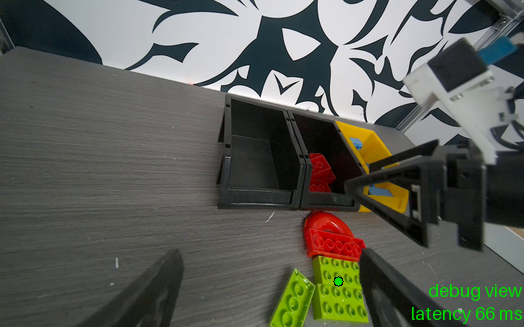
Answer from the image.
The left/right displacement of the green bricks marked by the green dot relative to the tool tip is 93mm to the right.
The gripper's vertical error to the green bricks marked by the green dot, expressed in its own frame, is 156mm down.
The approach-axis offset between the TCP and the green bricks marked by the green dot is 82mm.
